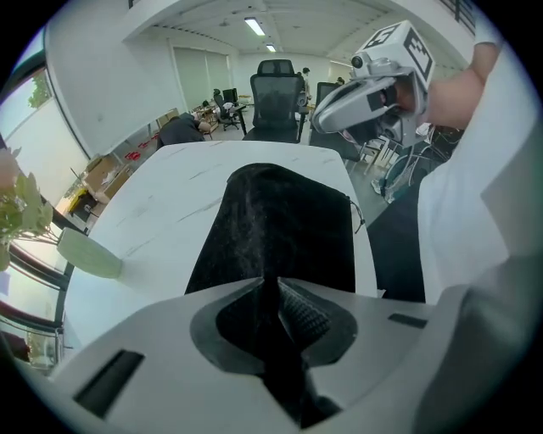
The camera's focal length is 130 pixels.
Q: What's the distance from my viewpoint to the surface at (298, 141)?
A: The surface at (298, 141) has a depth from the camera of 110.6 centimeters.
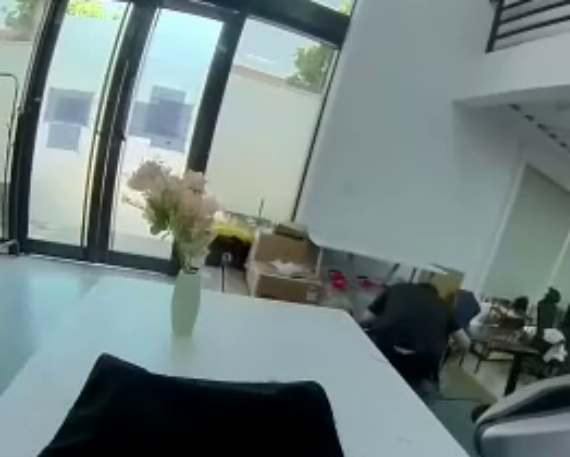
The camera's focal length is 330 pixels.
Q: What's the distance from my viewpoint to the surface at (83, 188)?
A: The surface at (83, 188) has a depth from the camera of 290.4 centimeters.
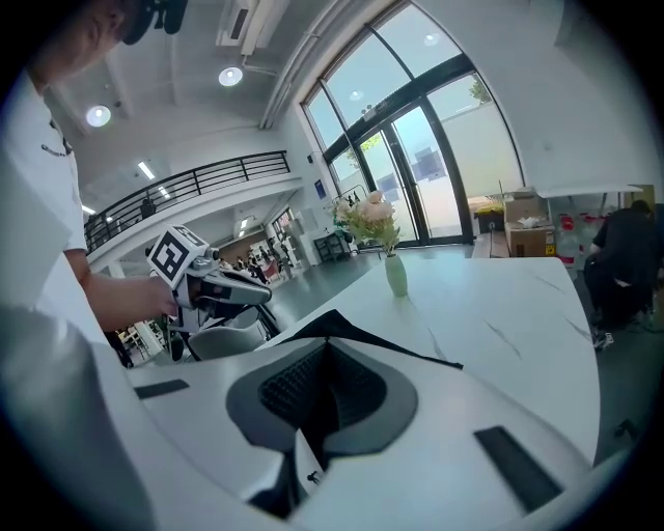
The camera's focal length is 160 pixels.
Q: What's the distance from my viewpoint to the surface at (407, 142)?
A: The surface at (407, 142) has a depth from the camera of 217.5 centimeters.
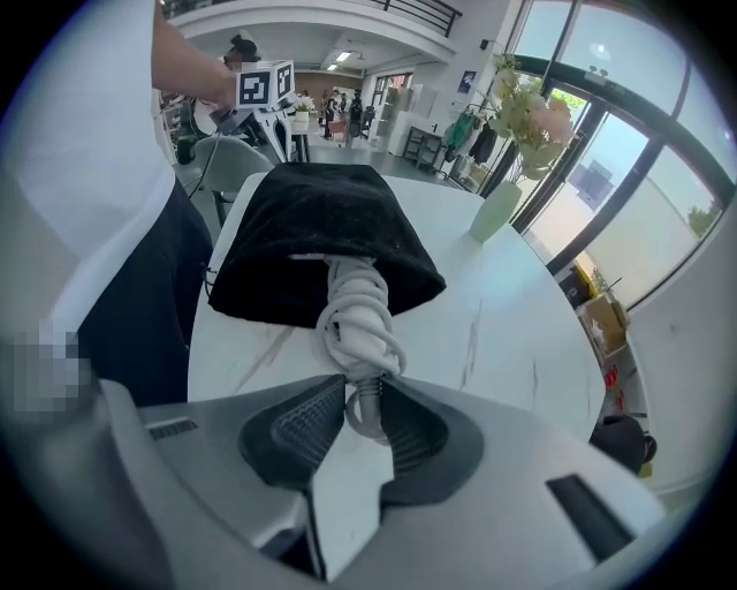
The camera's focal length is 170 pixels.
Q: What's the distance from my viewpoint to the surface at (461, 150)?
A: The surface at (461, 150) has a depth from the camera of 221.7 centimeters.
